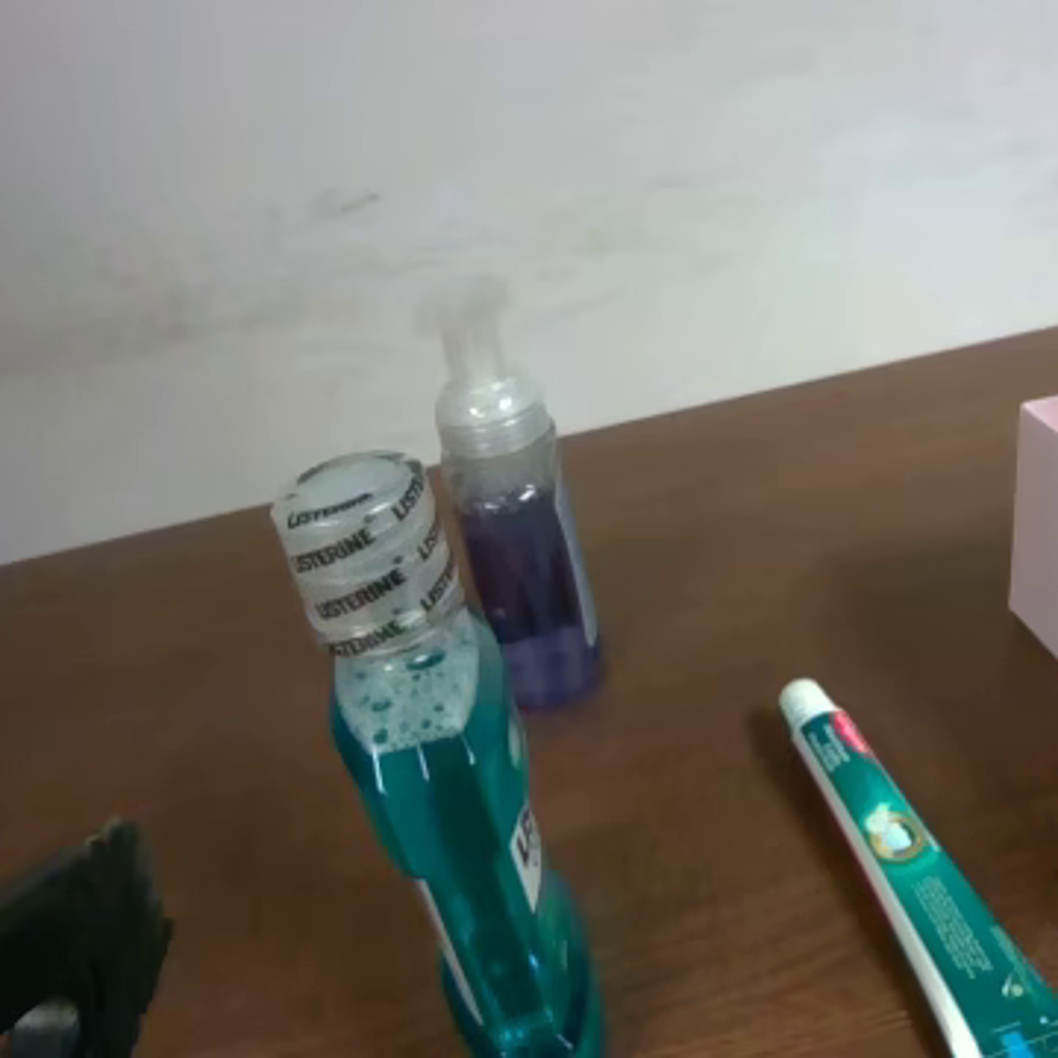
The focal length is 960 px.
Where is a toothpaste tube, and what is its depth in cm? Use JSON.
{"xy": [918, 897], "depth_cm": 26.7}
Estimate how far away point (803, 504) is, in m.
0.496
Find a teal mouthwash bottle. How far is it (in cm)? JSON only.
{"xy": [442, 792], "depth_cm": 18.4}
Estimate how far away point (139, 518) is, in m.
0.607
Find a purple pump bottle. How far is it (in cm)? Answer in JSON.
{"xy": [515, 518], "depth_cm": 35.5}
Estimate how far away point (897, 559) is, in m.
0.438
